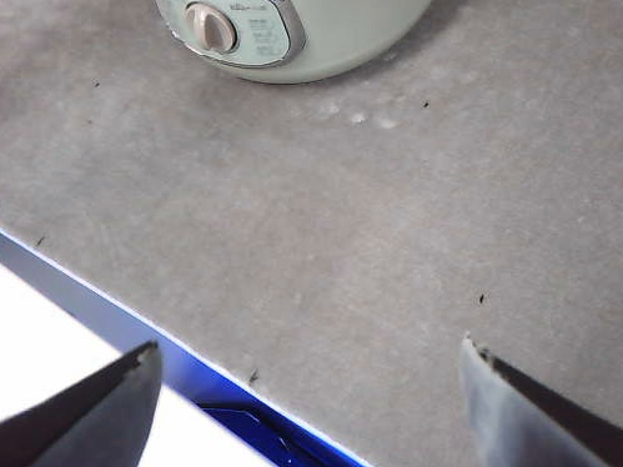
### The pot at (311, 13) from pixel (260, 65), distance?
around 5.9 centimetres

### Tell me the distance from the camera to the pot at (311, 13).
around 39.3 centimetres

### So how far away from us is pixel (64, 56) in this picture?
around 54.0 centimetres

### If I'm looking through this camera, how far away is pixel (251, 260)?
around 41.4 centimetres

